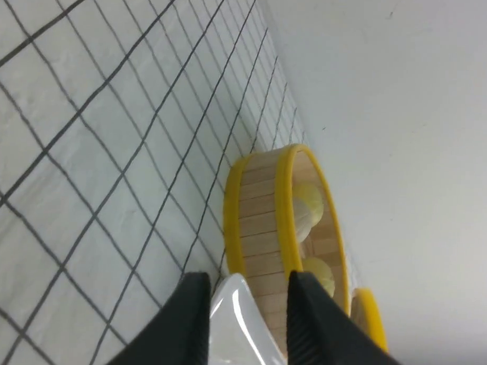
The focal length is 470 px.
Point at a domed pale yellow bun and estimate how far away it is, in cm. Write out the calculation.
Location: (305, 190)
Opposite edges: (299, 183), (321, 217)
Apparent size = √((321 − 299)² + (217 − 183)²) = 40 px
Physical size ≈ 5.0 cm
Distance = focal length × physical size ÷ apparent size = 470 × 5.0 ÷ 40 = 58.8 cm
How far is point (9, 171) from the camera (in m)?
0.222
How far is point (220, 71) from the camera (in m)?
0.512
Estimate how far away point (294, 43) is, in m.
0.738
